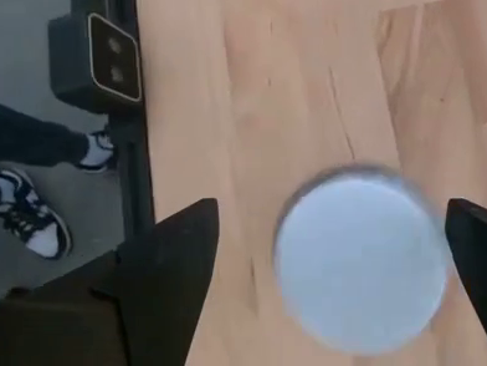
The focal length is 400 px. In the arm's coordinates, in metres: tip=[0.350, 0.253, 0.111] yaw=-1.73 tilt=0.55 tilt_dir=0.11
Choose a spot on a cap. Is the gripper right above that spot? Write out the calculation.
Cap: at (420, 279)
Going straight down, the gripper lands at: (338, 213)
Gap right in the picture ≈ 0.022 m
Gap up in the picture ≈ -0.019 m
Picture right, in the arm's axes = (cos(yaw), sin(yaw)) = (cos(-1.73), sin(-1.73)) = (-0.159, -0.987)
Picture up, in the arm's axes = (-sin(yaw), cos(yaw)) = (0.987, -0.159)
Move = gap right * picture right + gap up * picture up = 0.022 * (-0.159, -0.987) + (-0.019) * (0.987, -0.159) = (-0.022, -0.019) m
New position = tip + move = (0.350, 0.253) + (-0.022, -0.019) = (0.328, 0.234) m
Length of the move = sqrt((-0.022)^2 + (-0.019)^2) = 0.029 m
Lined up (within 0.02 m)? 0.029 >= 0.02, so no
